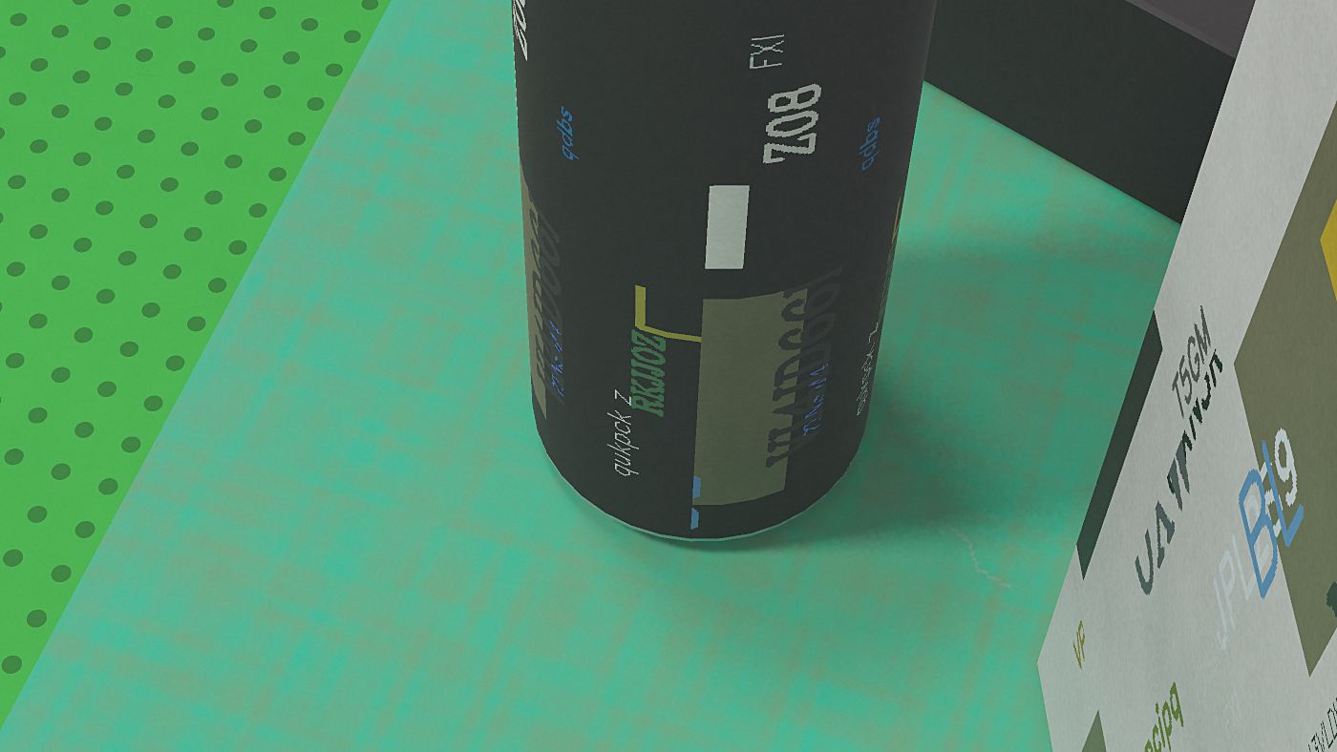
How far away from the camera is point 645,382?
0.34 metres

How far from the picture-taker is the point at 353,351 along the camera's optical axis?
1.290ft

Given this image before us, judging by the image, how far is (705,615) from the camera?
36.9 cm

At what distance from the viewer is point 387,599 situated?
1.211 ft

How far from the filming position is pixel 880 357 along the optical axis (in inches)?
15.54

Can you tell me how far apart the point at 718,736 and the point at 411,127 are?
0.12 m

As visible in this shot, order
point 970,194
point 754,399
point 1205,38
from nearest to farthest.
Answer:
point 754,399, point 1205,38, point 970,194

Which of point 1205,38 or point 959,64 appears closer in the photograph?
point 1205,38

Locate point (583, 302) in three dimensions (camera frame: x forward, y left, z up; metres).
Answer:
(0.329, 0.012, 0.010)

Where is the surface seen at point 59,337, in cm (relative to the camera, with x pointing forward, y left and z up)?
(117.4, 29.3, 1.9)

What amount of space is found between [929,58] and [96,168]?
0.88 metres

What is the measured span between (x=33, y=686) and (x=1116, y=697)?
0.16 m

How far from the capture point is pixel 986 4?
401 mm

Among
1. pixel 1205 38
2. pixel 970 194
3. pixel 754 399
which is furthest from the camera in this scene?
pixel 970 194

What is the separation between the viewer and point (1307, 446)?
0.761 ft

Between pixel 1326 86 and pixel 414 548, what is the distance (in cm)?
19.0

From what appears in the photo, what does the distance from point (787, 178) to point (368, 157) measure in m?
0.14

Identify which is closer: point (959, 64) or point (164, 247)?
point (959, 64)

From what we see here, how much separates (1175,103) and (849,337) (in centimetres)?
8.4

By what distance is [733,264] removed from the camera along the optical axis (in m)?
0.31

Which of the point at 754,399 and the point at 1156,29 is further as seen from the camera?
the point at 1156,29

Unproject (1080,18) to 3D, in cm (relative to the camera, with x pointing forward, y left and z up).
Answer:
(38.9, -6.6, 5.7)

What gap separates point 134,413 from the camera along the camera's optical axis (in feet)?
3.78
